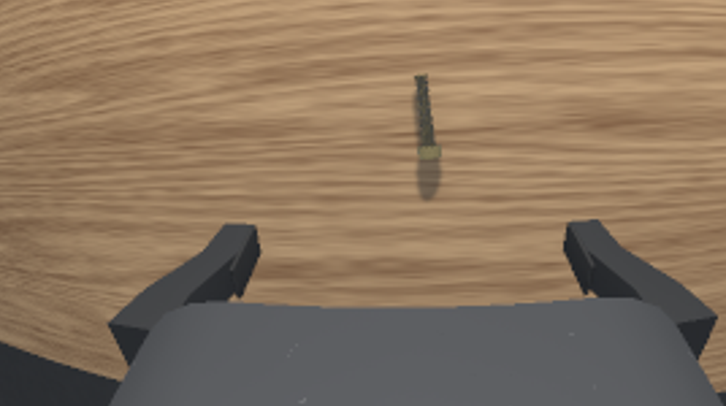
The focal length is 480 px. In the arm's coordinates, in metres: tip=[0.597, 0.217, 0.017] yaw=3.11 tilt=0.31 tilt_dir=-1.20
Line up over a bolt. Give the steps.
Bolt: pixel (426, 123)
Going straight down, the gripper lands at: (435, 181)
Gap right in the picture ≈ -0.004 m
Gap up in the picture ≈ 0.032 m
Picture right, in the arm's axes = (cos(yaw), sin(yaw)) = (cos(3.11), sin(3.11)) = (-1.000, 0.032)
Picture up, in the arm's axes = (-sin(yaw), cos(yaw)) = (-0.032, -1.000)
Move = gap right × picture right + gap up × picture up = -0.004 × (-1.000, 0.032) + 0.032 × (-0.032, -1.000) = (0.003, -0.032) m
Target = tip + move = (0.597, 0.217) + (0.003, -0.032) = (0.600, 0.185) m
Distance to move = √(0.003² + (-0.032)²) = 0.032 m
Lined up before moving (within 0.02 m)? 0.032 ≥ 0.02, so no
